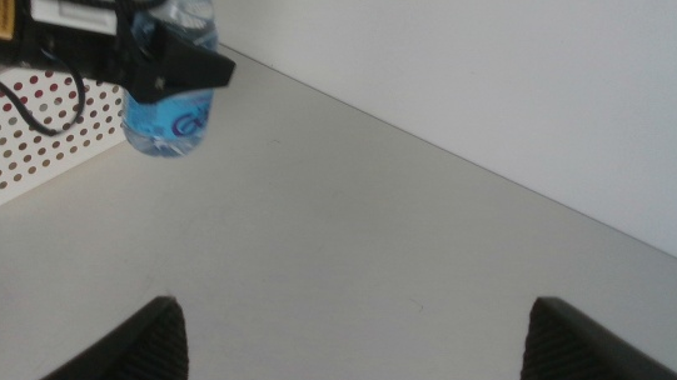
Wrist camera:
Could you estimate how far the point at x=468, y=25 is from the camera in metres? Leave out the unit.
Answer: 0.565
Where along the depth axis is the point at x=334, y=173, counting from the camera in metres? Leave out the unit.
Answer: 0.640
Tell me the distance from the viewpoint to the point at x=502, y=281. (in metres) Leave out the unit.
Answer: 0.536
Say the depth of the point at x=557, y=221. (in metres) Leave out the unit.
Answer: 0.596
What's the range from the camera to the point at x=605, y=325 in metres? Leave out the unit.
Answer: 0.505
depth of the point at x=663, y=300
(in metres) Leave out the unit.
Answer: 0.526
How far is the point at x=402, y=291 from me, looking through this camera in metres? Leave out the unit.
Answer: 0.525
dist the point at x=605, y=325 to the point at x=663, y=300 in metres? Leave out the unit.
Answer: 0.069
